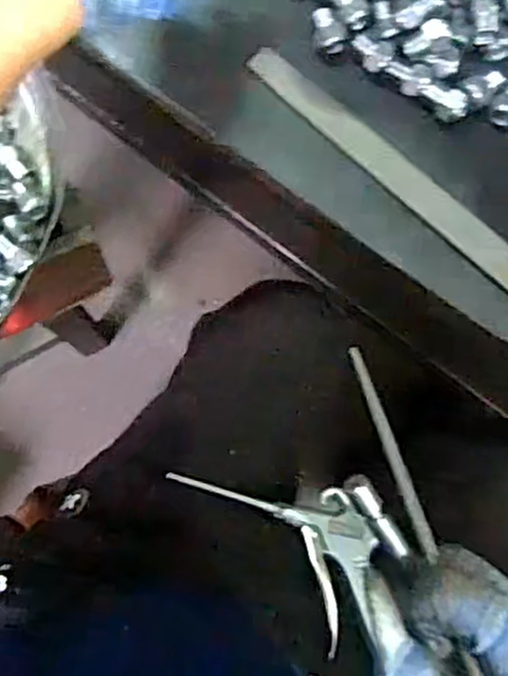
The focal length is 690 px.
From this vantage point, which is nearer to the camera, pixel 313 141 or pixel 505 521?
pixel 313 141

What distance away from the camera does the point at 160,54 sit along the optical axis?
1.551 ft

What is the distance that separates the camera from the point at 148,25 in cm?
46.4

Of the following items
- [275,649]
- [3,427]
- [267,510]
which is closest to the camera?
[275,649]

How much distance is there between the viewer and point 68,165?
0.975 meters

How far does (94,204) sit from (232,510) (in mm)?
609

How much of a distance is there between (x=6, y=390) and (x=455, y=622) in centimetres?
82.9

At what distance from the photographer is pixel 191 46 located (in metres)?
0.472

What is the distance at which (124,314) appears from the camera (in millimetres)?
1035

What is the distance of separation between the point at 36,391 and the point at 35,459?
0.318ft

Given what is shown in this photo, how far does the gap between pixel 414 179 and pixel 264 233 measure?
1.639 ft

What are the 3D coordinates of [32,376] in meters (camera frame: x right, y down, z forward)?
(-0.323, 0.053, 1.004)

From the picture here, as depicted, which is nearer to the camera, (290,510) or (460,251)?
(460,251)

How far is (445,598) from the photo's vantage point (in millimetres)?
289

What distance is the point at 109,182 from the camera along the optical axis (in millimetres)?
1004

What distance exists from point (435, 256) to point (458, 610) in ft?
0.783

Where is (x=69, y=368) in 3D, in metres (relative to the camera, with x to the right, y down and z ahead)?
(-0.274, 0.042, 1.024)

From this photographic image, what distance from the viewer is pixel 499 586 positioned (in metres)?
0.306

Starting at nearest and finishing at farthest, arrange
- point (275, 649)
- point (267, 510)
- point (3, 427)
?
point (275, 649)
point (267, 510)
point (3, 427)

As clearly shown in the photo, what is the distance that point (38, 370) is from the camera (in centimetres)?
100.4

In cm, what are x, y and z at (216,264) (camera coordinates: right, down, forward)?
(-5.7, -11.2, 102.8)

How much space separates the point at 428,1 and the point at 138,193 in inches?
25.19
